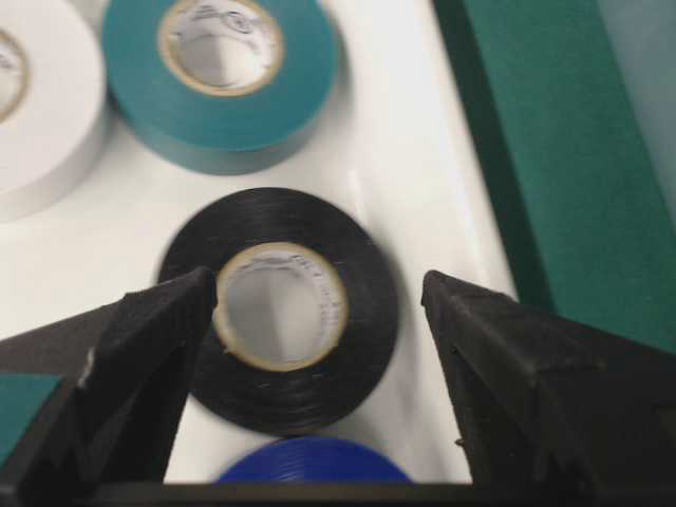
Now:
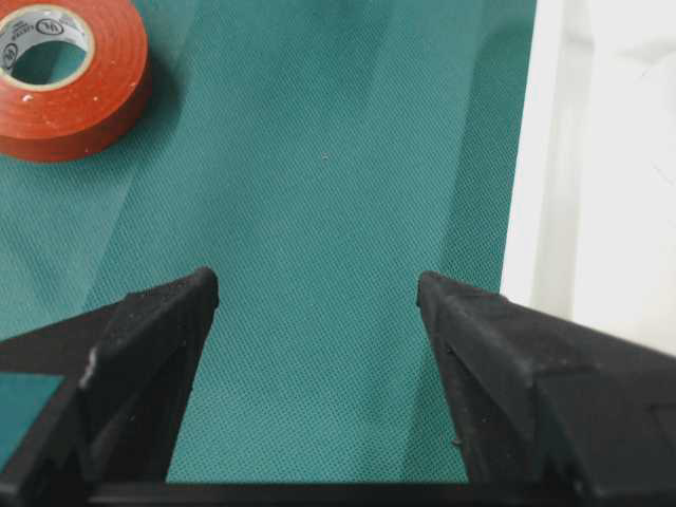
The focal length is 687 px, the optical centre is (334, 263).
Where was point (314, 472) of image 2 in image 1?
out of view
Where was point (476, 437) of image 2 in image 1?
on the gripper
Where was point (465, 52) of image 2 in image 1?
out of view
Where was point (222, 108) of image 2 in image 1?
out of view
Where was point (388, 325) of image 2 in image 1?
out of view
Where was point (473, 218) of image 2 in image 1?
out of view
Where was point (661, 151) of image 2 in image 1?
out of view
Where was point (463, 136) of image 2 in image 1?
out of view
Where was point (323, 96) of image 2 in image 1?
out of view
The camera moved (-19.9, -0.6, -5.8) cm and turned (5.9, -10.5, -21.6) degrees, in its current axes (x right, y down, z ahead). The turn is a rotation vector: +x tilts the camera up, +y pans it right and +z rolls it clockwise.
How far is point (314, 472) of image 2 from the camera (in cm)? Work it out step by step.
Same point in image 1: out of view, so can't triangulate
Depth ≈ 23.0 cm
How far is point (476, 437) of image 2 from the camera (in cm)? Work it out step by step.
Same point in image 1: it moves with the camera, so can't triangulate
Depth ≈ 12.1 cm
